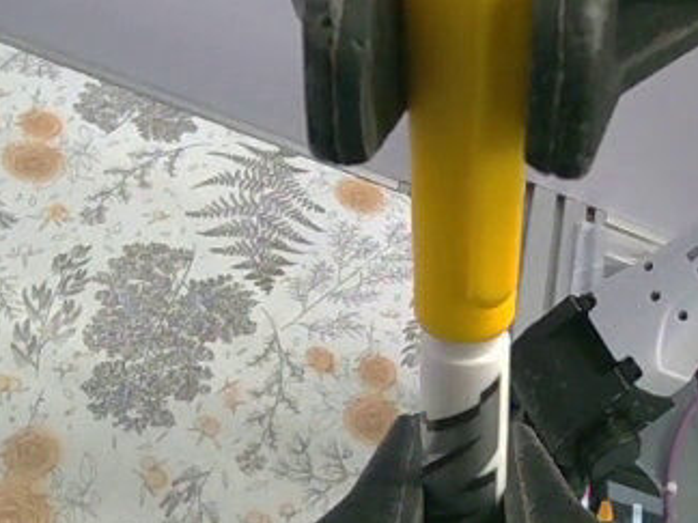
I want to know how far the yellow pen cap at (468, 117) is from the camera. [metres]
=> 0.084
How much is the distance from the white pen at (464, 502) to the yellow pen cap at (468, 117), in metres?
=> 0.048
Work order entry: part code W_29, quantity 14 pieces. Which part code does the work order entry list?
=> W_29
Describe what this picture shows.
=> A close-up of dark gripper fingers around a yellow and white pen-like object, above a surface with a grey and orange botanical print, with a black device and a pale perforated part at the right.
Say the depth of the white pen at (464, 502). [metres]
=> 0.108
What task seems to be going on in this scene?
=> Possibly capping or uncapping a marker
